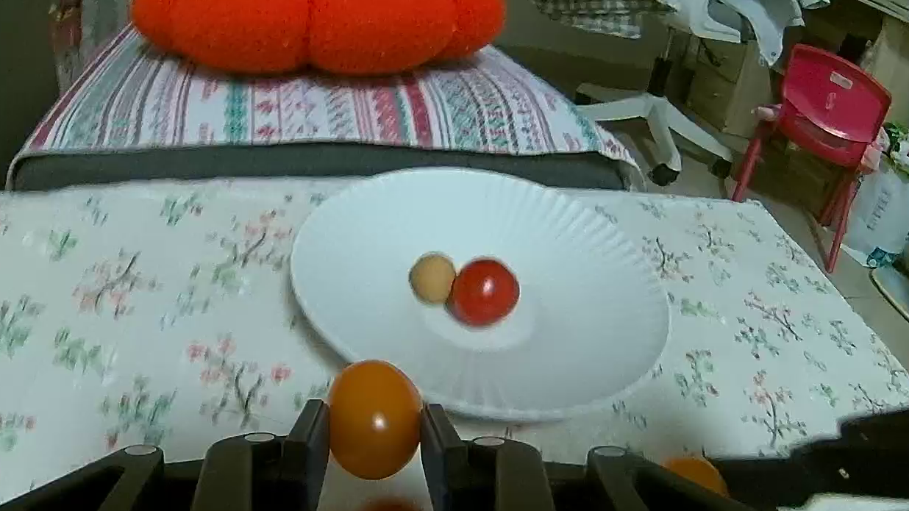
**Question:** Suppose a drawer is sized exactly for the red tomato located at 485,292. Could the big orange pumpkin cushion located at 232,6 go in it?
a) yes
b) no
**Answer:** b

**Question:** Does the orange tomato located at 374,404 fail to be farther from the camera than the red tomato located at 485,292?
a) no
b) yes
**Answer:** b

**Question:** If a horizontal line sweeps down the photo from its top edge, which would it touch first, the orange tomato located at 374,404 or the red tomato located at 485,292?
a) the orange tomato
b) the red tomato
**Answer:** b

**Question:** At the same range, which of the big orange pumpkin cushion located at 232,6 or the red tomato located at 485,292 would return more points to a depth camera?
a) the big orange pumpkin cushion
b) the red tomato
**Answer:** a

